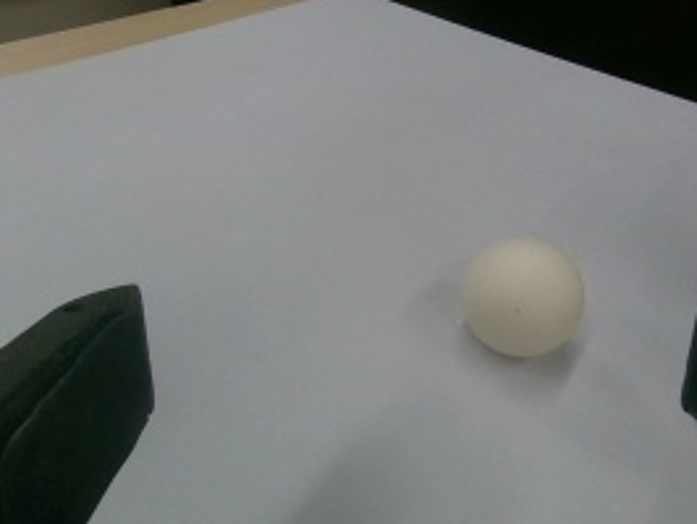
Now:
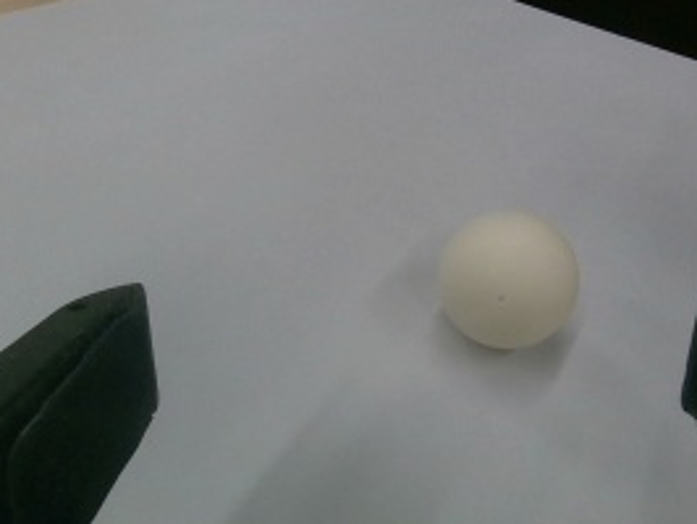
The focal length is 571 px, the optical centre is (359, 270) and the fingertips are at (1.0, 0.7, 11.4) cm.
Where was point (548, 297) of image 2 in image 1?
[559, 310]
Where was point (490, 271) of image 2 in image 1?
[508, 287]
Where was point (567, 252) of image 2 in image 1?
[575, 273]
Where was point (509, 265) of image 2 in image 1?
[524, 283]
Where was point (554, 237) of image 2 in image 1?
[564, 260]
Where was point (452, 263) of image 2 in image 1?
[473, 282]
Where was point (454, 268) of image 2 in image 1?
[475, 286]
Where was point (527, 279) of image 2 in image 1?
[541, 294]
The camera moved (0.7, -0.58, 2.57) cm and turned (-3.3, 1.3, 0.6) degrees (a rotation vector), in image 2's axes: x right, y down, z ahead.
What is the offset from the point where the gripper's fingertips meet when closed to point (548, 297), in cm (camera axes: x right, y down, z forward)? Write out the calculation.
In image 1: (559, 310)
Lens distortion: small
With the camera's turn undone = (559, 310) rotated by (3.3, -1.3, -0.6) degrees = (544, 275)
Shift in y = 275 - 297 = -22 px
Pixels from centre = 275 - 270 = 5 px
Depth = (focal length · move down - pixels from centre · move ahead) / shift = (571 · (-0.58) - 5 · 2.57) / (-22) = (-331.18 - 12.85) / (-22) = -344.03 / (-22) = 15.6 cm
Right of the camera = (x - centre x) · depth / focal length = (548 - 359) · 15.6 / 571 = 5.2 cm
Down from the camera = (y - centre y) · depth / focal length = (297 - 270) · 15.6 / 571 = 0.7 cm
Offset = (right, down, depth) - fingertips = (5.2, 0.7, 15.6) - (1.0, 0.7, 11.4) = (4.2, 0.0, 4.2) cm
Would the fingertips close on that exact spot? no
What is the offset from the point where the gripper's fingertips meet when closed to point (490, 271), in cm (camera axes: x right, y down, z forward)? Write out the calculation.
In image 1: (508, 287)
Lens distortion: small
With the camera's turn undone = (508, 287) rotated by (3.3, -1.3, -0.6) degrees = (494, 253)
Shift in y = 253 - 271 = -18 px
Pixels from centre = 253 - 270 = -17 px
Depth = (focal length · move down - pixels from centre · move ahead) / shift = (571 · (-0.58) - (-17) · 2.57) / (-18) = (-331.18 - (-43.69)) / (-18) = -287.49 / (-18) = 16.0 cm
Right of the camera = (x - centre x) · depth / focal length = (490 - 359) · 16.0 / 571 = 3.7 cm
Down from the camera = (y - centre y) · depth / focal length = (271 - 270) · 16.0 / 571 = 0.0 cm
Offset = (right, down, depth) - fingertips = (3.7, 0.0, 16.0) - (1.0, 0.7, 11.4) = (2.7, -0.7, 4.6) cm
Would the fingertips close on that exact spot? no
